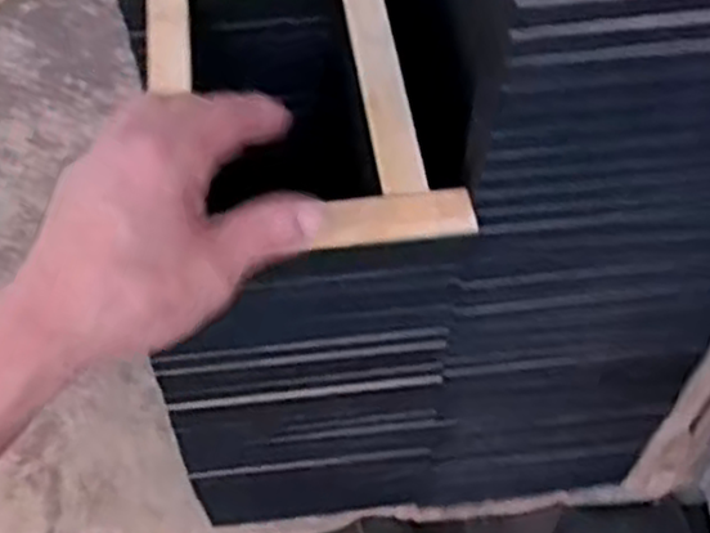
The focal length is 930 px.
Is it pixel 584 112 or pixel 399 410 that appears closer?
pixel 584 112

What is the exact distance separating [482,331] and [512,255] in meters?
0.082

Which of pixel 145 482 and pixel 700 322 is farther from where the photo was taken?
pixel 145 482

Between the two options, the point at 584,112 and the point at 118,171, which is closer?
the point at 118,171

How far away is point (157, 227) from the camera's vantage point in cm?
37.5

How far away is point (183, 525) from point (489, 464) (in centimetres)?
28.5

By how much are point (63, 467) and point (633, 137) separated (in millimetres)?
629

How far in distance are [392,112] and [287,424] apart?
0.245 m

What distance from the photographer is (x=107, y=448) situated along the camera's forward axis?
0.863m

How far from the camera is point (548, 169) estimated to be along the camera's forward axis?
1.471ft

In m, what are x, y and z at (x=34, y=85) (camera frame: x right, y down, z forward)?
(-0.408, -0.229, 1.169)

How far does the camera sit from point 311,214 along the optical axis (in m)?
0.418

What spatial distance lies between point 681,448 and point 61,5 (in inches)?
37.47

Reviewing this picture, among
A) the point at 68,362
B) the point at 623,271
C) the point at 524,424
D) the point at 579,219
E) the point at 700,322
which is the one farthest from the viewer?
the point at 524,424

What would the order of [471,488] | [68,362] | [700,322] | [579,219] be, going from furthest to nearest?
[471,488] > [700,322] > [579,219] > [68,362]

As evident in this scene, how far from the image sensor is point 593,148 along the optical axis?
44.2 cm

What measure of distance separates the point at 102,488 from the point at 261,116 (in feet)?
1.754

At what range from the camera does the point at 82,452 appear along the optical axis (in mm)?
863

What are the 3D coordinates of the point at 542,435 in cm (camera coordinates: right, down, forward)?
(14.8, 13.4, 74.7)

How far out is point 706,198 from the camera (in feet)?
1.661

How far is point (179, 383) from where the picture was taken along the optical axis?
23.16 inches

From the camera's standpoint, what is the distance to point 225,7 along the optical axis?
0.591 metres

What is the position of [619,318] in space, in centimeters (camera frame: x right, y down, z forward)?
(17.0, 3.4, 61.4)
